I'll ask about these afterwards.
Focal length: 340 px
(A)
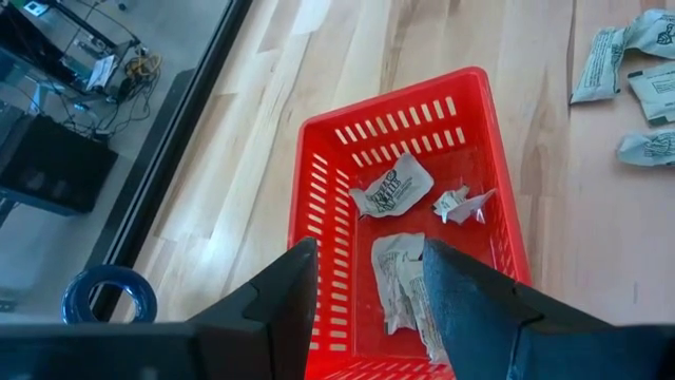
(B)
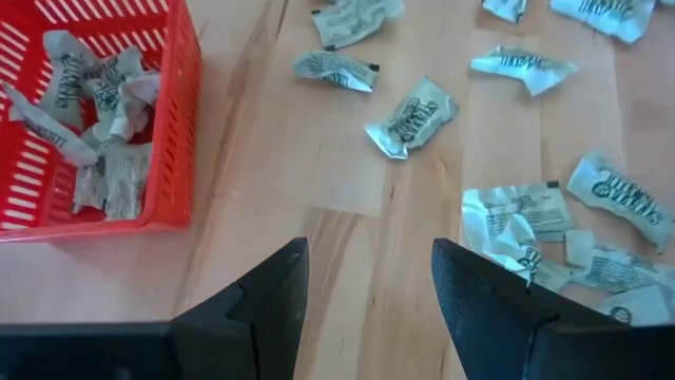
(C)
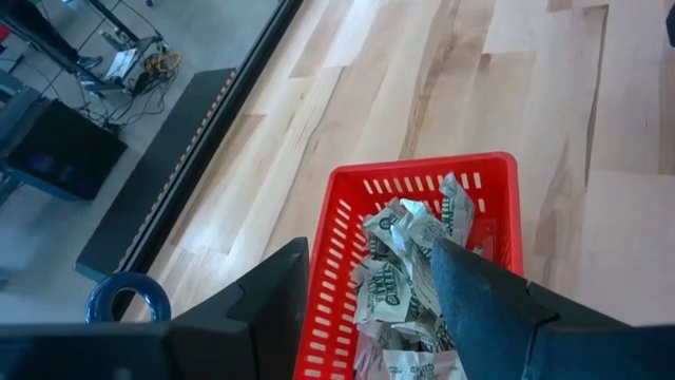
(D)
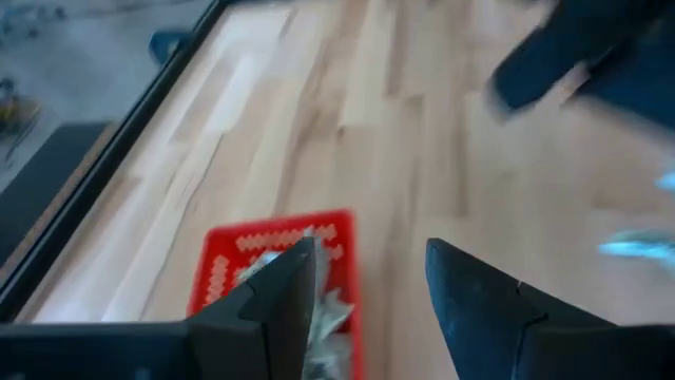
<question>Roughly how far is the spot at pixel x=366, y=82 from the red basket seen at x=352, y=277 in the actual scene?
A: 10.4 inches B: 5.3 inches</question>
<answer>A</answer>
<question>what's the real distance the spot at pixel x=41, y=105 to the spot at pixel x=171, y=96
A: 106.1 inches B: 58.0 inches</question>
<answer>A</answer>
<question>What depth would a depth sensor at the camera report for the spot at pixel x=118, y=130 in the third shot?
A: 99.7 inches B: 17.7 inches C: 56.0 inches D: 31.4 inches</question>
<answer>A</answer>
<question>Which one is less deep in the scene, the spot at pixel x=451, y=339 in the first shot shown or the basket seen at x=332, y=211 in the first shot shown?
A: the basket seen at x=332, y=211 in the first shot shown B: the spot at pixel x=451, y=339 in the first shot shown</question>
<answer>B</answer>
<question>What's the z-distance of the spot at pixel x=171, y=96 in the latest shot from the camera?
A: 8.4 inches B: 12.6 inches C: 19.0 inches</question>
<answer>C</answer>
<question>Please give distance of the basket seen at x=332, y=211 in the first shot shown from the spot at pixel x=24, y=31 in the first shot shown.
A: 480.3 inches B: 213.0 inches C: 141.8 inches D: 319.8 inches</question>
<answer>C</answer>
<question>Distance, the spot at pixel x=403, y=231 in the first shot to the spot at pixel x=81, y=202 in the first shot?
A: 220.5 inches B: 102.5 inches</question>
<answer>B</answer>
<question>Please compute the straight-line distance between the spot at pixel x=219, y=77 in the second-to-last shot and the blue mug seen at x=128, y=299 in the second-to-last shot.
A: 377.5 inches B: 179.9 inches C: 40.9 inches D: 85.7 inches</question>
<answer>D</answer>
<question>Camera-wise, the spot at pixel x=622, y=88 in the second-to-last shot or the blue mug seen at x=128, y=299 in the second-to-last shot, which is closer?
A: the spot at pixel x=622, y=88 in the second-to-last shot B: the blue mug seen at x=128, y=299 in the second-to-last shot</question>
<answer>A</answer>
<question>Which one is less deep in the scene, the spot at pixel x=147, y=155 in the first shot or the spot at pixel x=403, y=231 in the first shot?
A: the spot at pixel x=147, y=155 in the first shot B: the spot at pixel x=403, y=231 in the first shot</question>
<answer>B</answer>
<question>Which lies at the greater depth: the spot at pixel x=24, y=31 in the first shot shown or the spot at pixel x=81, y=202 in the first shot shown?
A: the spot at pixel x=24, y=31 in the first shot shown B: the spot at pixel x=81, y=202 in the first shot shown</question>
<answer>A</answer>
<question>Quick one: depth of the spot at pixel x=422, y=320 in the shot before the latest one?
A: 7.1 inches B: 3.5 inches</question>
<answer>A</answer>
